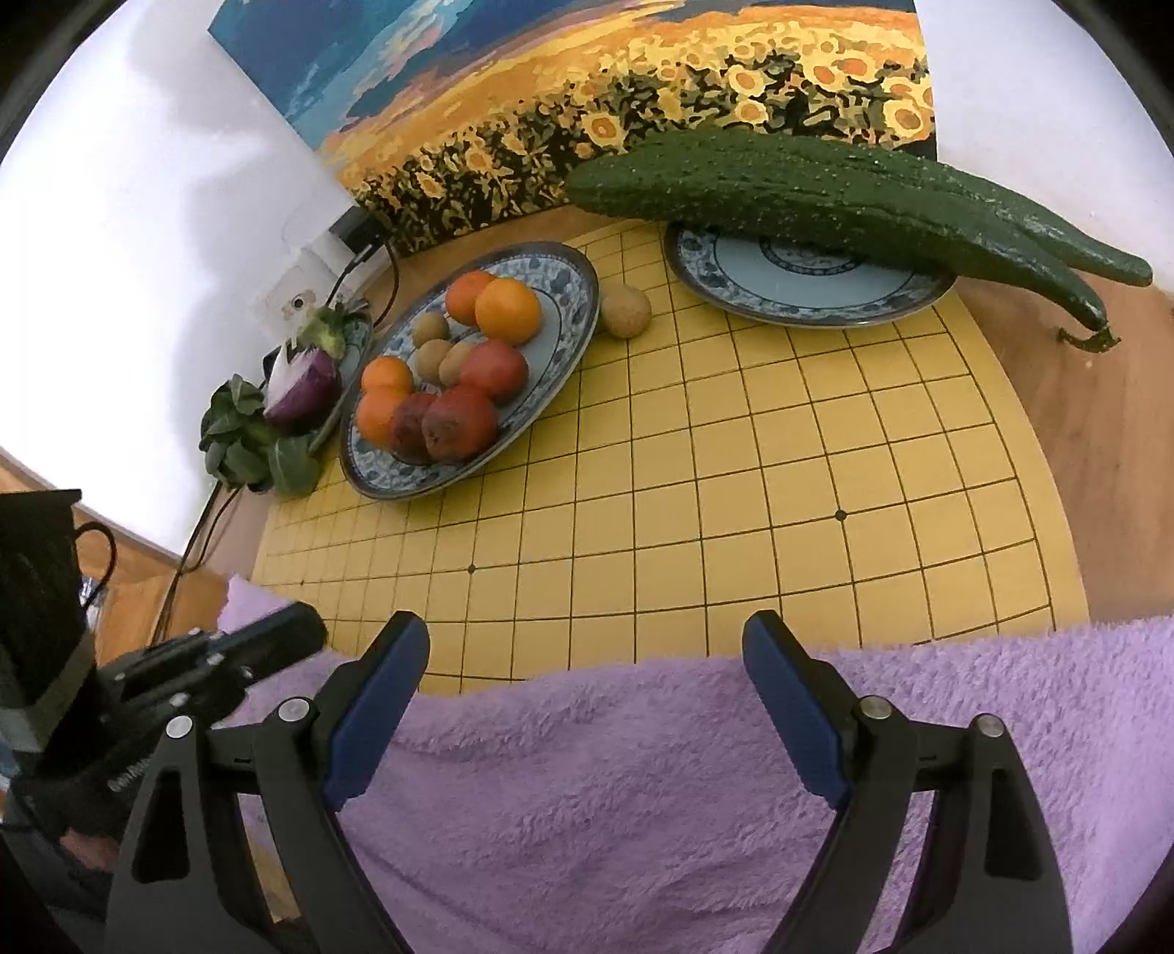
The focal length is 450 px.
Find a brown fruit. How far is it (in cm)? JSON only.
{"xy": [462, 419], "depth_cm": 17.3}
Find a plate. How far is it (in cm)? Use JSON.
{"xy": [764, 279], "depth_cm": 17.8}
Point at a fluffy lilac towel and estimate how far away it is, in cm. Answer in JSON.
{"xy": [617, 809], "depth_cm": 10.9}
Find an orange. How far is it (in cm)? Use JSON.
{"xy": [507, 306], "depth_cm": 20.3}
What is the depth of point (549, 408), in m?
0.204
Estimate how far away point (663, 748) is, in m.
0.114
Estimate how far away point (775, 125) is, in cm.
19.0
